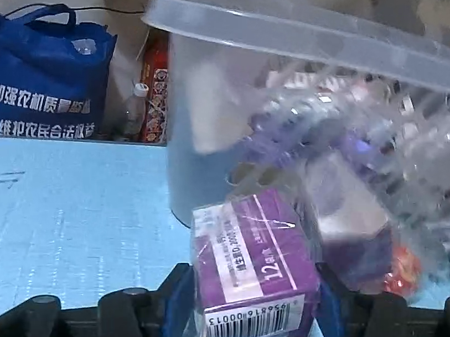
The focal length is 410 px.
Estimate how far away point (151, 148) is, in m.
0.330
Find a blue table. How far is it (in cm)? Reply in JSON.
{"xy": [2, 229], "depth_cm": 20.4}
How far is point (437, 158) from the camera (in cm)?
23.8
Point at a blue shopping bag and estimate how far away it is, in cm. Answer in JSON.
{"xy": [44, 79], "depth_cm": 65.5}
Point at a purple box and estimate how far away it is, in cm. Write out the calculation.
Location: (254, 274)
Edges: (194, 281), (312, 262)
Size in pixels = √((312 − 194)² + (281 − 262)²) = 120 px
True size ≈ 4.2 cm
Distance from the camera = focal length × true size ÷ size in pixels = 410 × 4.2 ÷ 120 = 14.3 cm
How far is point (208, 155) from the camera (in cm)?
21.6
